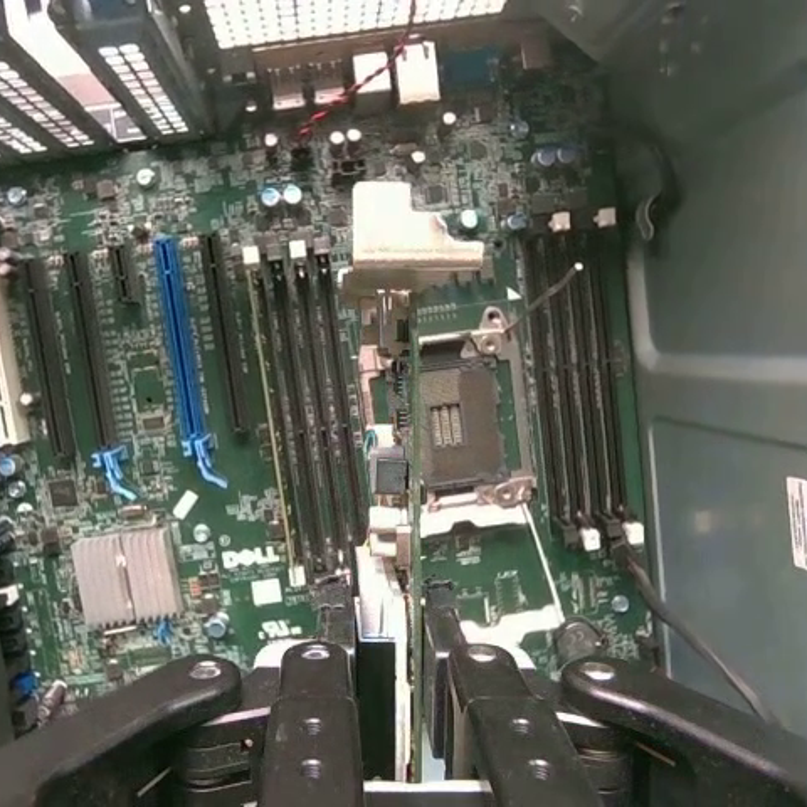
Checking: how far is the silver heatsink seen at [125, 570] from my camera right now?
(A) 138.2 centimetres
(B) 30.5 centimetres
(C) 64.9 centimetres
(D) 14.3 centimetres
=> B
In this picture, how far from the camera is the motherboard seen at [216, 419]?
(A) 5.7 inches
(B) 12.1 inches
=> B
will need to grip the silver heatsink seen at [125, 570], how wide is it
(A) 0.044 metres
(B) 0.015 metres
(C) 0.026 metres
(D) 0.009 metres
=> A
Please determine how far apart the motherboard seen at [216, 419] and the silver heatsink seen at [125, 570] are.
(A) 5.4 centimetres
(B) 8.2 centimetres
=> B
